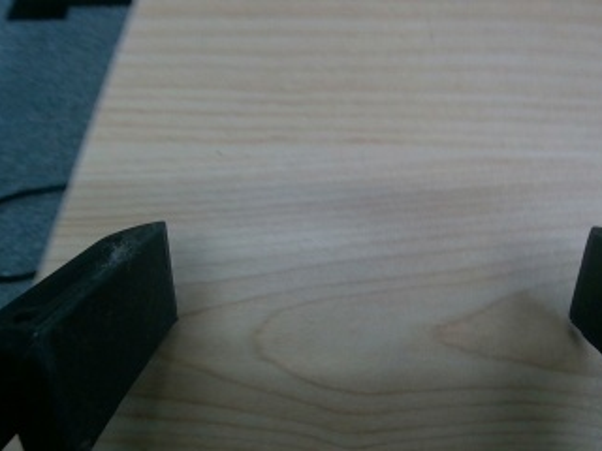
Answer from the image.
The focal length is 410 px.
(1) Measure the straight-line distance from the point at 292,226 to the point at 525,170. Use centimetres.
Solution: 6.8
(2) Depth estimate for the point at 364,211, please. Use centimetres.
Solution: 11.0
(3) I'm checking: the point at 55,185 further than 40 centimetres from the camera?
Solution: yep
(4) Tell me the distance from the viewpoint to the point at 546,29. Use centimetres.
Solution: 13.5
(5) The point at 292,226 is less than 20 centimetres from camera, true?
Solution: yep
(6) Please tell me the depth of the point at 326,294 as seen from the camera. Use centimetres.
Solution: 10.1
